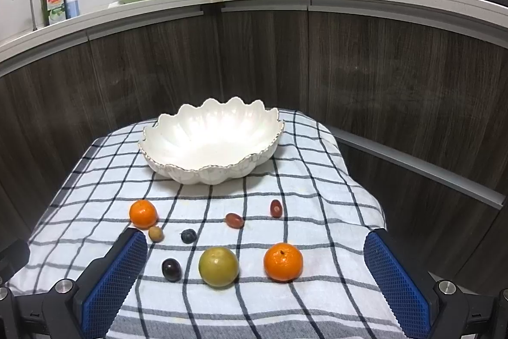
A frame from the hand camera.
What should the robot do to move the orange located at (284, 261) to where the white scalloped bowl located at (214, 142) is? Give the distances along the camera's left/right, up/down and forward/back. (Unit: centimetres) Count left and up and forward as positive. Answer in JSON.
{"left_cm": 12.1, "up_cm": 14.0, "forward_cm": 30.1}
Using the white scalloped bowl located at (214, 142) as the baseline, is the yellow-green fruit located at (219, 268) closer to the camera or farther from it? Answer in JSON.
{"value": "closer"}
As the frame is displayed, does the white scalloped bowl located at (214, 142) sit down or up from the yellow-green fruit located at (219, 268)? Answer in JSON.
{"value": "up"}
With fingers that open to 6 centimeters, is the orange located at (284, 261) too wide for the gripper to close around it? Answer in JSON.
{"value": false}
